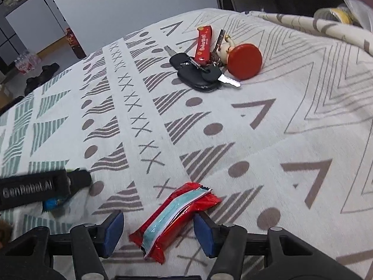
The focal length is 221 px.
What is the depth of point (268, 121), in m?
0.177
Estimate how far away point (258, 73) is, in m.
0.215
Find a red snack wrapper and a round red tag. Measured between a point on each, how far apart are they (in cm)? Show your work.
Red snack wrapper: pixel (175, 223), depth ≈ 14.0 cm
Round red tag: pixel (245, 60), depth ≈ 20.3 cm
Gap in the image plane ≈ 16.8 cm
Depth gap = 20.3 - 14.0 = 6.3 cm
Straight-line distance = √(gap in the image plane² + depth gap²) = √(16.8² + 6.3²) = 17.9 cm
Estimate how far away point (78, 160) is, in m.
0.234
